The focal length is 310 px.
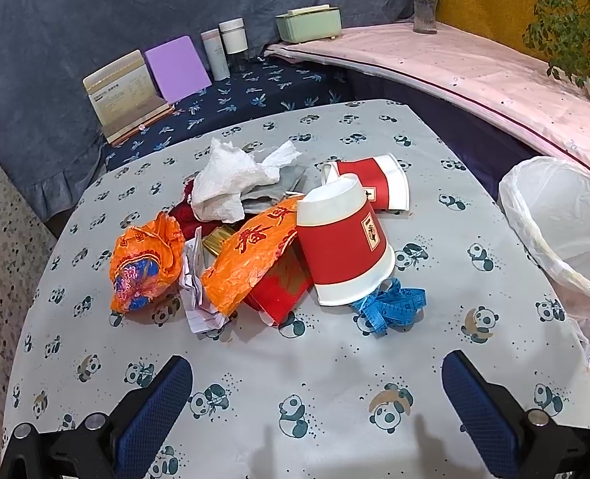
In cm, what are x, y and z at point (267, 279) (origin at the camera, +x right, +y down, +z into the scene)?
(-2.2, 3.2, 24.4)

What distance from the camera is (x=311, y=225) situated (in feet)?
0.730

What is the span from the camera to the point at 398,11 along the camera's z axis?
1015 millimetres

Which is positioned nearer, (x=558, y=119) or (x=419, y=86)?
(x=558, y=119)

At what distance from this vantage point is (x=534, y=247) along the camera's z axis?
0.795 feet

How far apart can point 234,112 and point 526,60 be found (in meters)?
0.935

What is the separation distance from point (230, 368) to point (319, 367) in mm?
75

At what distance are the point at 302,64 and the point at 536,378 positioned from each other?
39.75 inches

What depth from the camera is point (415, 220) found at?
0.303 metres

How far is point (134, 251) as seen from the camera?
0.945 feet

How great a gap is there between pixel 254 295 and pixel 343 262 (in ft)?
0.241

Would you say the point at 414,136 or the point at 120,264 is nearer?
the point at 120,264

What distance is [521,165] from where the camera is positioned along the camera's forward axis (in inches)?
12.05

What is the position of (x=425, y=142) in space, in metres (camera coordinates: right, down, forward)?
(0.189, -0.148, 0.408)

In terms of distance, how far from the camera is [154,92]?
85.6cm

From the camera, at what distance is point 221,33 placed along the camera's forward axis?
0.857 m

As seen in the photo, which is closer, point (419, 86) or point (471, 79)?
point (471, 79)

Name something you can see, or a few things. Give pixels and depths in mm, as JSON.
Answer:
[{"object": "small cup", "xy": [376, 184], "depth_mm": 300}, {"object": "blue tape", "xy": [387, 304], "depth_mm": 225}, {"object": "big cup", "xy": [344, 246], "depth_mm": 223}, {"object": "white tissue", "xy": [233, 178], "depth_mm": 312}]
